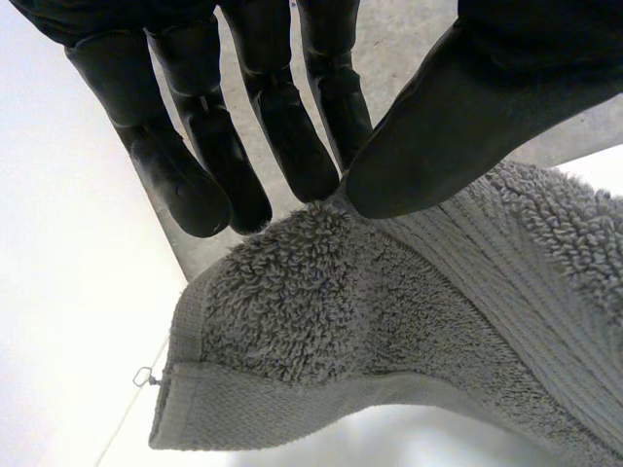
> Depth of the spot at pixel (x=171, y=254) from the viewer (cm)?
59.3 cm
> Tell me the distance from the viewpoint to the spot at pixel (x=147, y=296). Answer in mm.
472 mm
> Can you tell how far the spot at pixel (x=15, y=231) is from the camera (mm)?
296 mm
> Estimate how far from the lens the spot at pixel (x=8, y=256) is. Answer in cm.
28.1 cm
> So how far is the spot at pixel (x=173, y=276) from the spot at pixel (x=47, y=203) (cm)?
24.6 cm
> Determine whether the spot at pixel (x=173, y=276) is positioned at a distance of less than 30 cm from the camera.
No
